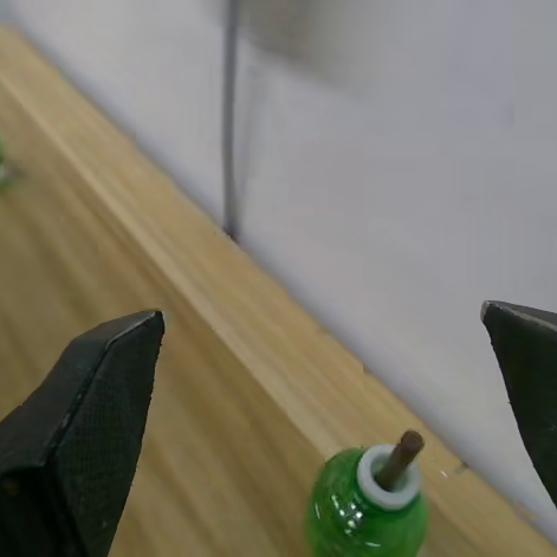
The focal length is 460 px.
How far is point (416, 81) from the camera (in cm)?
19.0
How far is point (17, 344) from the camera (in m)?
0.239
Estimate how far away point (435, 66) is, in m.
0.182
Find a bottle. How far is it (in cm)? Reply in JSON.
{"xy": [367, 509], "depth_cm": 15.5}
